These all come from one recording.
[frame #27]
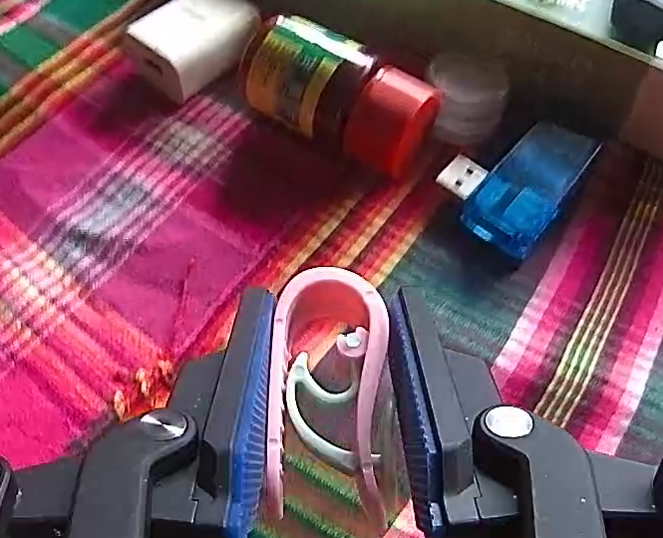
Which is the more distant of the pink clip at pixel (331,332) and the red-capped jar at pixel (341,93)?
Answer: the red-capped jar
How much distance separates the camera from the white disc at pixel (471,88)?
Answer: 17.8 cm
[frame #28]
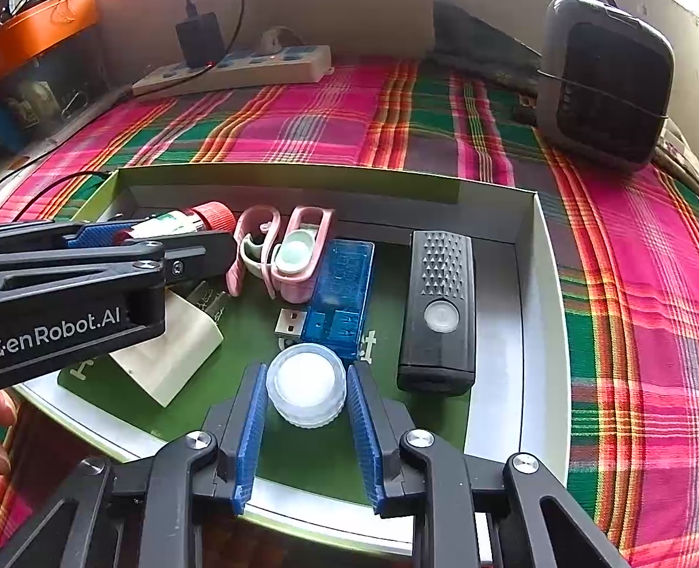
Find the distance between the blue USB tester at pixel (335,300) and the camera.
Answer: 13.9 cm
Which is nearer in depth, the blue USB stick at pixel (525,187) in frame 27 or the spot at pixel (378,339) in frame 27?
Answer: the spot at pixel (378,339) in frame 27
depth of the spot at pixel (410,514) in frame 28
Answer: 6.9 cm
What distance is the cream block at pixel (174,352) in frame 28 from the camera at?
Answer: 12.1 cm
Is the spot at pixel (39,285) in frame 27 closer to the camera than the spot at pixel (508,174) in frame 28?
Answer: yes
